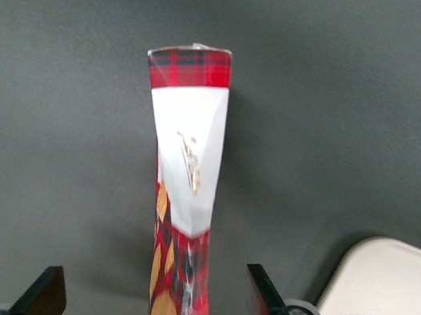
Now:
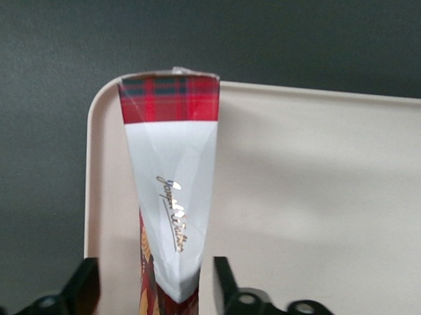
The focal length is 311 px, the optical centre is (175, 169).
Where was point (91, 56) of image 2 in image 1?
[358, 212]
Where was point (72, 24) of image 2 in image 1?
[354, 185]
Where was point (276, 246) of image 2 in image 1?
out of view
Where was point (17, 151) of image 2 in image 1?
[265, 262]
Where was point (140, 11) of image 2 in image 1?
[412, 193]
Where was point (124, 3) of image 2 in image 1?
[402, 183]
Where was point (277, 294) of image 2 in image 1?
out of view
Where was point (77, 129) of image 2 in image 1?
[321, 261]
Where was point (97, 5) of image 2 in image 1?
[380, 178]
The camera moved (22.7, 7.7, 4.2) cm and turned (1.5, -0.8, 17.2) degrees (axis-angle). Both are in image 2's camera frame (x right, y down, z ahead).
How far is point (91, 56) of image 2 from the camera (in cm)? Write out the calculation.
Match in image 1: (358, 212)
Lens distortion: small
Without the rotation = (358, 212) rotated by (-1.5, 0.8, -17.2) degrees = (370, 163)
Disparity in x = 370 - 91 = 279 px
Pixels from centre = 370 - 175 = 195 px
Depth = (focal length * move right - pixels from centre * move ahead) / disparity = (311 * 22.7 - 195 * 4.2) / 279 = (7059.7 - 819) / 279 = 6240.7 / 279 = 22.4 cm
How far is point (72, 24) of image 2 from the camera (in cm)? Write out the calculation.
Match in image 1: (354, 185)
Lens distortion: small
Without the rotation = (354, 185) rotated by (-1.5, 0.8, -17.2) degrees = (358, 138)
Disparity in x = 358 - 72 = 286 px
Pixels from centre = 358 - 175 = 183 px
Depth = (focal length * move right - pixels from centre * move ahead) / disparity = (311 * 22.7 - 183 * 4.2) / 286 = (7059.7 - 768.6) / 286 = 6291.1 / 286 = 22.0 cm
